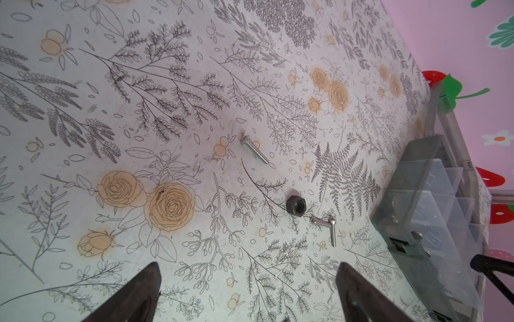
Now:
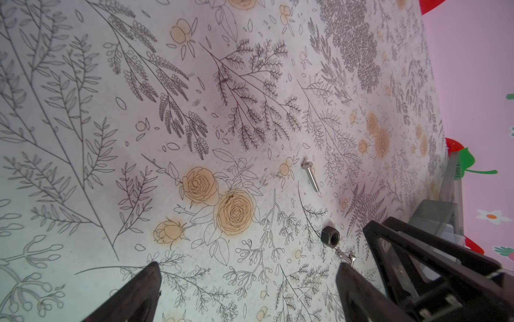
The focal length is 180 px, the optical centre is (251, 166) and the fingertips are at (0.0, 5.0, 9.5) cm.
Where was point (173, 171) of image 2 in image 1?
[84, 182]
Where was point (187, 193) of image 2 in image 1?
[107, 200]
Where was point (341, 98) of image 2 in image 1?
[271, 61]
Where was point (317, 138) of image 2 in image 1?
[253, 109]
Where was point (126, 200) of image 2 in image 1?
[36, 223]
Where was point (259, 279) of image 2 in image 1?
[221, 268]
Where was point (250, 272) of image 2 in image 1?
[207, 263]
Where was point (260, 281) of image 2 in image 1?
[222, 270]
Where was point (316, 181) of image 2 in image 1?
[263, 153]
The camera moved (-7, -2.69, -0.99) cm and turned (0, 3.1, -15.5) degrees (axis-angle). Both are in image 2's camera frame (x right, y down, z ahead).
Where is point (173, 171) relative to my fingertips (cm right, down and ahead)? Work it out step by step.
Same point in image 1: (84, 182)
Lens distortion: small
With the camera's turn undone = (84, 182) rotated by (0, -3.1, 15.5) degrees = (67, 134)
Shift in x = 67 - 173 = -106 px
Pixels from centre = 67 - 251 = -184 px
Depth = (focal length * move right - pixels from centre * move ahead) / shift = (180 * (-7) - (-184) * (-0.99)) / (-106) = (-1260 - 182.16) / (-106) = -1442.16 / (-106) = 13.6 cm
Right of the camera = (x - centre x) * depth / focal length = (173 - 251) * 13.6 / 180 = -5.9 cm
Down from the camera = (y - centre y) * depth / focal length = (171 - 166) * 13.6 / 180 = 0.4 cm
Offset = (right, down, depth) - fingertips = (-5.9, 0.4, 13.6) - (0.0, 5.0, 9.5) = (-5.9, -4.6, 4.1) cm
Would closing now pinch that exact spot? no
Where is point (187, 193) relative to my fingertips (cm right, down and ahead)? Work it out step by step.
Same point in image 1: (107, 200)
Lens distortion: small
With the camera's turn undone = (107, 200) rotated by (0, -3.1, 15.5) degrees = (86, 159)
Shift in x = 86 - 187 = -101 px
Pixels from centre = 86 - 251 = -165 px
Depth = (focal length * move right - pixels from centre * move ahead) / shift = (180 * (-7) - (-165) * (-0.99)) / (-101) = (-1260 - 163.35) / (-101) = -1423.35 / (-101) = 14.1 cm
Right of the camera ~ -5.0 cm
Down from the camera ~ 1.9 cm
Offset = (right, down, depth) - fingertips = (-5.0, 1.9, 14.1) - (0.0, 5.0, 9.5) = (-5.0, -3.1, 4.6) cm
Would closing now pinch that exact spot? no
